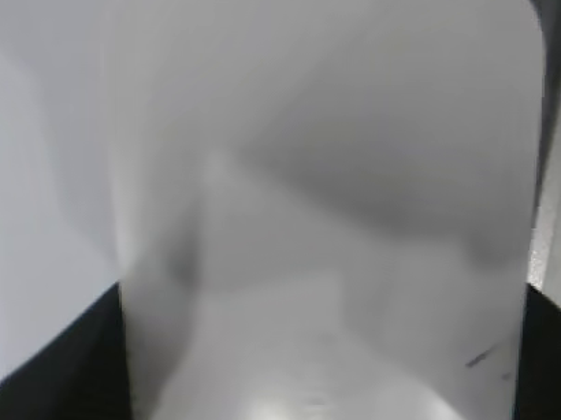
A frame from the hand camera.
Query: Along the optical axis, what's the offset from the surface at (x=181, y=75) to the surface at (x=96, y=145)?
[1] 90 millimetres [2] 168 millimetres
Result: 1
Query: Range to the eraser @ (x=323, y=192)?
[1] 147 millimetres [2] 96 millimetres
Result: 2
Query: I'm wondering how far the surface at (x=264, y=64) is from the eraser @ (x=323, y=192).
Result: 20 millimetres
